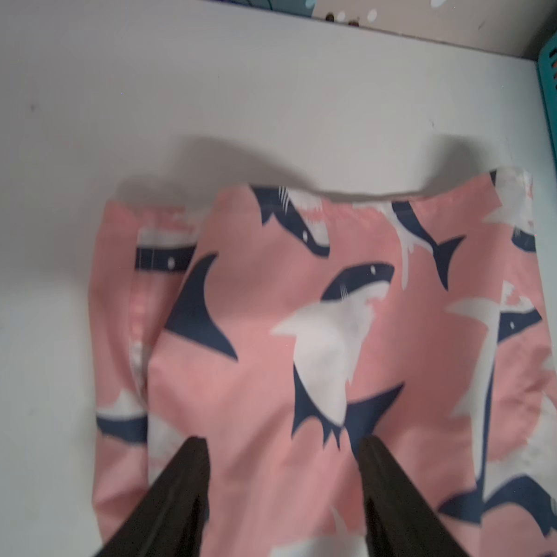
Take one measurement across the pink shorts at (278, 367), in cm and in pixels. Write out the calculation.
Real size: about 29.3 cm
Endpoints: (95, 371), (552, 362)
Apparent size = sqrt((552 - 95)^2 + (371 - 362)^2) = 457 px
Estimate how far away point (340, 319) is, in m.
0.19
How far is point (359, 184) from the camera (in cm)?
23.9
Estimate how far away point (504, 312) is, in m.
0.21
